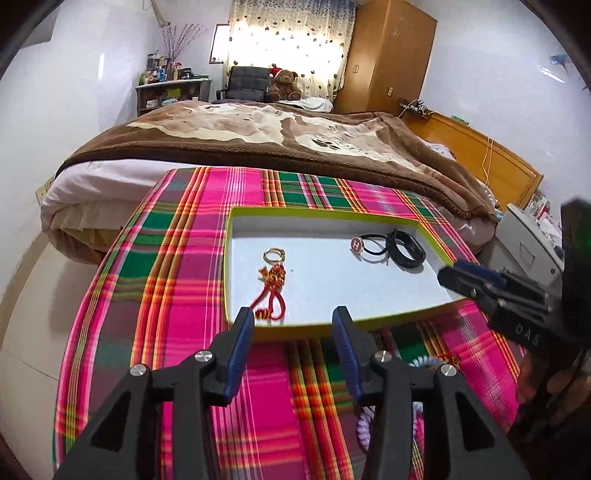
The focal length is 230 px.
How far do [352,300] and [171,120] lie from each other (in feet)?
3.174

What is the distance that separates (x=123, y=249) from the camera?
0.671ft

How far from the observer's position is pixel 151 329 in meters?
0.155

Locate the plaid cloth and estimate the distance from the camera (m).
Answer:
(177, 266), 0.210 m

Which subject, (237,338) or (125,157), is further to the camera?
(125,157)

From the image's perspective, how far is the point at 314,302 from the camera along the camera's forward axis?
0.209m

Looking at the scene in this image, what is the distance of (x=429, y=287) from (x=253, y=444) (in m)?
0.264

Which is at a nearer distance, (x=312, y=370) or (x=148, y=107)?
(x=312, y=370)

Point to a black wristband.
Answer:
[407, 250]

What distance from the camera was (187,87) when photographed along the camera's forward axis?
1698mm

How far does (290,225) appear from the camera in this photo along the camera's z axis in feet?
0.899

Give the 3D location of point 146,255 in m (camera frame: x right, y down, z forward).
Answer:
(-0.156, 0.001, 0.209)

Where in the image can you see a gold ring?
(266, 258)

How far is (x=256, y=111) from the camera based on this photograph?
3.876 ft

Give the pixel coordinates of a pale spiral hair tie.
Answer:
(364, 425)

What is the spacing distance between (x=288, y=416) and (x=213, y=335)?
0.086m

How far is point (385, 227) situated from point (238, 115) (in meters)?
1.077

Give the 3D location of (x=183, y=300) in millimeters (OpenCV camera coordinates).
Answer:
(-97, 41, 184)

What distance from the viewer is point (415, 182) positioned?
0.594 m

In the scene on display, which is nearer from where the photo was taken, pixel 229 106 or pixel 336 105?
pixel 229 106

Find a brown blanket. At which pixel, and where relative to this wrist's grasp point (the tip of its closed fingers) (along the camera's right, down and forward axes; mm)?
[259, 133], offset (-129, -511, 667)

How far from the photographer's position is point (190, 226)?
25.9cm
